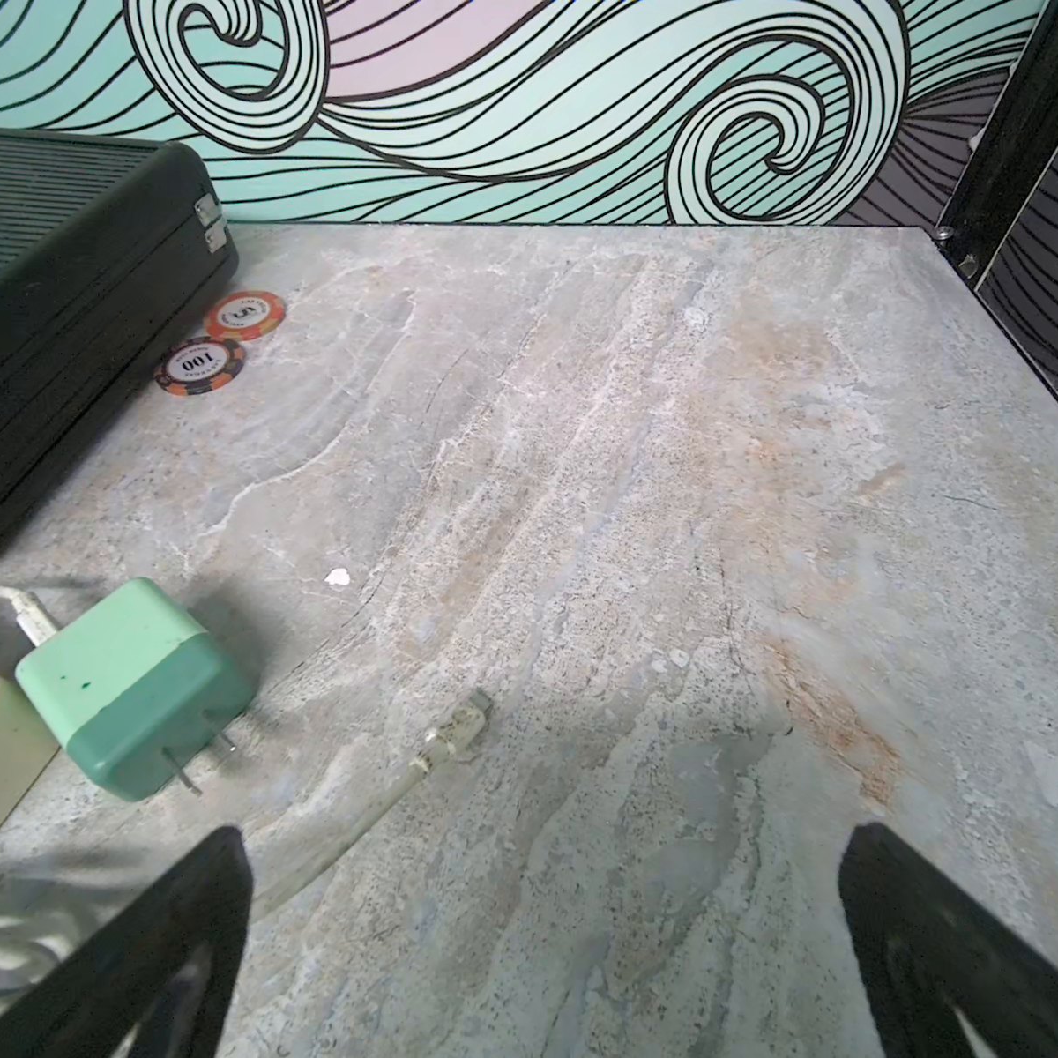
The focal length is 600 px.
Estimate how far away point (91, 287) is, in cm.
23.7
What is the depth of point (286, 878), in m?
0.161
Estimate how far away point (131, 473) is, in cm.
24.8
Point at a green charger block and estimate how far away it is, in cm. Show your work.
Location: (134, 689)
Endpoints: (75, 621), (192, 755)
Size in the image = √((192 − 75)² + (755 − 621)²) = 178 px
True size ≈ 5.1 cm
Distance = focal length × true size ÷ size in the image = 600 × 5.1 ÷ 178 = 17.2 cm
